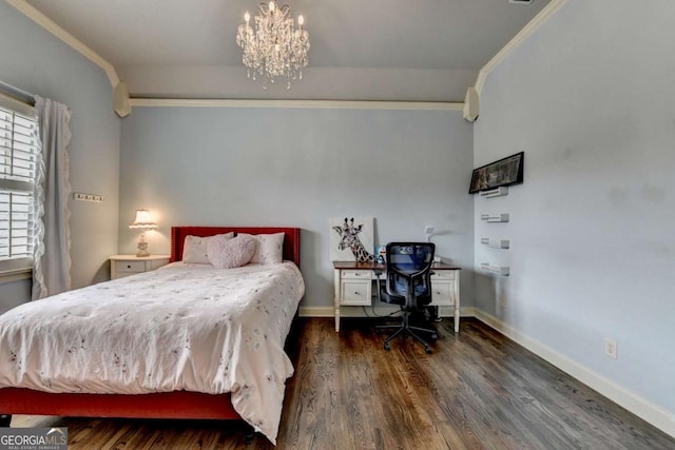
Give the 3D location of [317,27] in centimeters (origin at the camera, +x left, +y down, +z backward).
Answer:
(18, -185, -270)

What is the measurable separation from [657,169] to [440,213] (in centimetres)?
213

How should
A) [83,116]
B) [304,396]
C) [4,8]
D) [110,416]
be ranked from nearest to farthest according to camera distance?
[110,416], [304,396], [4,8], [83,116]

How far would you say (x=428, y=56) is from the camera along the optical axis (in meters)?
3.18

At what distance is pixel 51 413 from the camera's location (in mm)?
1536

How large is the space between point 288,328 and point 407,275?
1.23m

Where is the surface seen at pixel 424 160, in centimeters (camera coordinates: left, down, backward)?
(-113, -84, -376)

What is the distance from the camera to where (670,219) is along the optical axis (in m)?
1.61

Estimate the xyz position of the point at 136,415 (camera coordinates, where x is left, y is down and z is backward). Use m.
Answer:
(1.07, 1.02, -1.54)

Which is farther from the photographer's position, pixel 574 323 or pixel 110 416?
pixel 574 323

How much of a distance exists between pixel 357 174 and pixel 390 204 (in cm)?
59

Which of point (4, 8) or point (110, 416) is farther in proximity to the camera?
point (4, 8)

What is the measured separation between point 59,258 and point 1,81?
5.02 ft

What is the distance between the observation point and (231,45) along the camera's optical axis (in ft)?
9.78

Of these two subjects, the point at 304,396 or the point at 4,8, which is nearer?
the point at 304,396

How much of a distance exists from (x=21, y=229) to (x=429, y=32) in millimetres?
4084

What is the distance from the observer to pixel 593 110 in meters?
2.10

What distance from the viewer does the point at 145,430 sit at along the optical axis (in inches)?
63.6

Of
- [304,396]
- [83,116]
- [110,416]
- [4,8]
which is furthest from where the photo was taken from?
[83,116]

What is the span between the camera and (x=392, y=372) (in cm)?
228

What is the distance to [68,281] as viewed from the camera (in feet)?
9.12

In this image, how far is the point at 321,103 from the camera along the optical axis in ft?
12.1

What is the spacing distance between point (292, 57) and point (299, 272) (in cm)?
220
